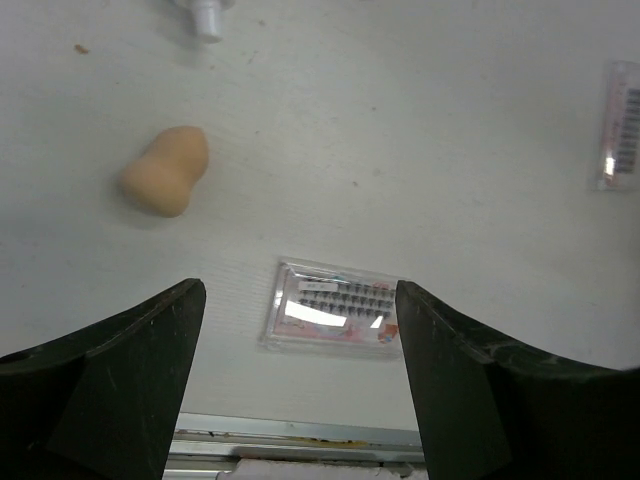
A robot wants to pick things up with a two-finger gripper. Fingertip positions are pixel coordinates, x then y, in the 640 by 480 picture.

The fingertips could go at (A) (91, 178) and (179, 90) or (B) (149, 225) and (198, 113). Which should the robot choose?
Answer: B

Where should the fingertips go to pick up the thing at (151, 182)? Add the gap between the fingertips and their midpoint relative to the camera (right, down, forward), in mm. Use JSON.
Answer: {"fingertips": [[132, 135], [212, 199]], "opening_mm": 58, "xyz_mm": [-83, -45, 235]}

